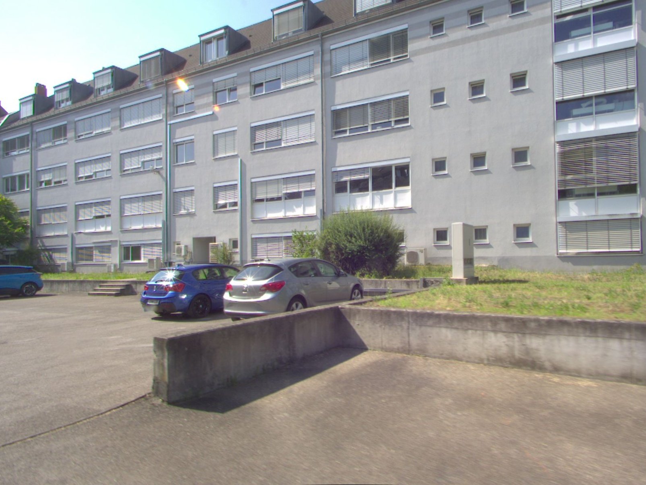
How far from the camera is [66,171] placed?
32.3 metres

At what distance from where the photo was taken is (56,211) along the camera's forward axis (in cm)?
3281

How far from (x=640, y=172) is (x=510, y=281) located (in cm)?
770

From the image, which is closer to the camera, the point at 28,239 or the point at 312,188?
the point at 312,188

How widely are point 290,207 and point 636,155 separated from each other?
50.9 feet

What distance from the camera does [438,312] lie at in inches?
220

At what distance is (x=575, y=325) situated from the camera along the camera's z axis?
4.52 m

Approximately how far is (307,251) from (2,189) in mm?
33354

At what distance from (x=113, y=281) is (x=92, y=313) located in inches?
332

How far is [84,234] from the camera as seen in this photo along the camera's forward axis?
30761mm

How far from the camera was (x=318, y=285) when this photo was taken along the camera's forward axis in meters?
9.35

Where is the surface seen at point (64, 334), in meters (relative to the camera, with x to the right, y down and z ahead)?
(-5.52, 1.91, 8.85)

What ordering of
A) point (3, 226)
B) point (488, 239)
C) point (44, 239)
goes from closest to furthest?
1. point (488, 239)
2. point (3, 226)
3. point (44, 239)

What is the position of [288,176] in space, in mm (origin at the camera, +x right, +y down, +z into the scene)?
(-1873, -3427, 21791)

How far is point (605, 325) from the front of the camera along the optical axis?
435 cm

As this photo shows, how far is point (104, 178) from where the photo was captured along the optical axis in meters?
29.7

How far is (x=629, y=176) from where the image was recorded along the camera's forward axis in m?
14.2

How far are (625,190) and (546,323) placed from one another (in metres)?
13.2

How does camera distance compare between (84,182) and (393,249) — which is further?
(84,182)

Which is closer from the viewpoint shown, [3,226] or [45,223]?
[3,226]

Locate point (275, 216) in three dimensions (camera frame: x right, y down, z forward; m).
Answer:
(-2.58, -1.40, 22.31)

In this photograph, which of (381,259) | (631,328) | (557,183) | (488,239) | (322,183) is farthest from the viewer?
(322,183)

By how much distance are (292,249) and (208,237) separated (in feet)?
24.3
